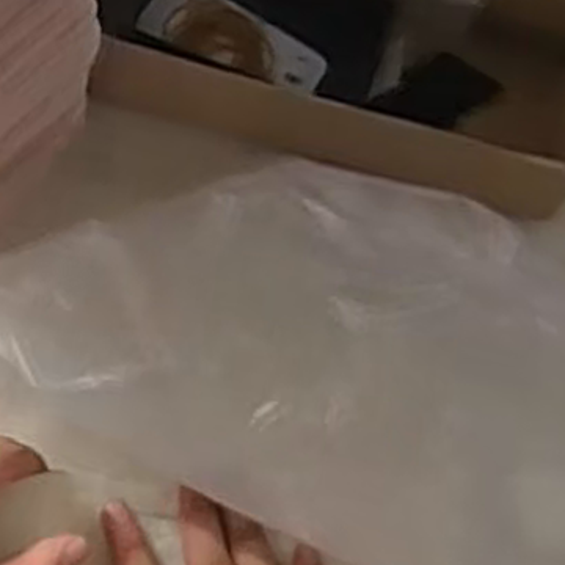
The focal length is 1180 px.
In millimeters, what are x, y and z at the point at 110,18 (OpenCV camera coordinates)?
(-96, -149, 654)

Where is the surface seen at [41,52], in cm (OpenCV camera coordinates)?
(-10.6, -10.2, 51.1)

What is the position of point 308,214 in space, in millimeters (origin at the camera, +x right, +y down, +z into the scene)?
(11, -30, 525)

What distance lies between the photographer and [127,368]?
48.9 cm

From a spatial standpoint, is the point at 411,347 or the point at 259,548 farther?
the point at 259,548

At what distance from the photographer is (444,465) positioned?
49.6cm

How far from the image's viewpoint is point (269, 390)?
479 mm

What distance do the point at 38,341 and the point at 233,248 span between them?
9.2 centimetres

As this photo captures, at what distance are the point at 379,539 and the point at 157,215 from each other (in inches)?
6.53

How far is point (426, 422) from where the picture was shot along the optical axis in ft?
1.594

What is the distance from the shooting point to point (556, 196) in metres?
0.605

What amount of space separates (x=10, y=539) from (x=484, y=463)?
19.3cm

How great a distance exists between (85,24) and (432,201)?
0.185 metres

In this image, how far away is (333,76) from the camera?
2.255ft

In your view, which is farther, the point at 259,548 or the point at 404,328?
the point at 259,548

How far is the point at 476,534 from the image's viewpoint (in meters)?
0.514

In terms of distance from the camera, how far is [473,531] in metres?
0.513

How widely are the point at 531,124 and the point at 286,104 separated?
5.95 inches

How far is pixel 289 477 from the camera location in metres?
0.491

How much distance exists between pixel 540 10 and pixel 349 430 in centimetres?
29.1
